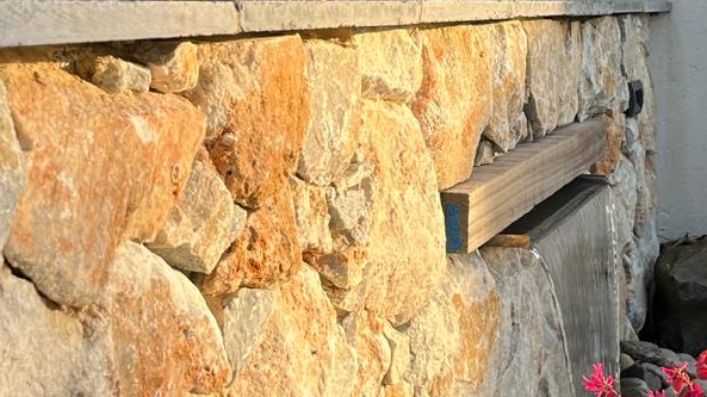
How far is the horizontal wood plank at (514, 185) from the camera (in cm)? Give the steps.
Edge pixels: (445, 231), (603, 118)
Actual span ≈ 38.0 cm
Span in the image = √((603 - 445)² + (231 - 118)²) = 194 px
Focal length ≈ 1400 px
Distance = focal length × actual span / span in the image = 1400 × 38.0 / 194 = 274.2 cm
